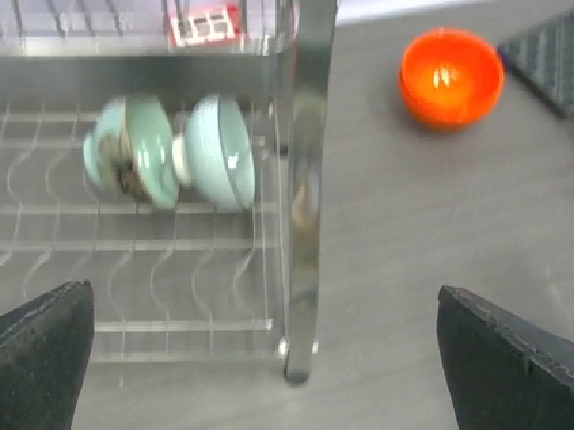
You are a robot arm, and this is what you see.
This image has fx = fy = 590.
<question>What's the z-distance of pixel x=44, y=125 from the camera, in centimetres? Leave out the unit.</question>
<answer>68.4</answer>
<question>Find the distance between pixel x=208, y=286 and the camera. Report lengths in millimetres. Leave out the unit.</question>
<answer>577</answer>
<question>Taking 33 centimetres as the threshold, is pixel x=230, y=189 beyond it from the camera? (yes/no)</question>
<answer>Yes.</answer>
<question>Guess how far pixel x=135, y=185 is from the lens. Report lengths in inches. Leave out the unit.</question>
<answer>20.1</answer>
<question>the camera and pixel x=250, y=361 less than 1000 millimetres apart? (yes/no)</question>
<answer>Yes.</answer>
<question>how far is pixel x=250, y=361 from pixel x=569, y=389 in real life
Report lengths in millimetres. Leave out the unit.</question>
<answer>475</answer>
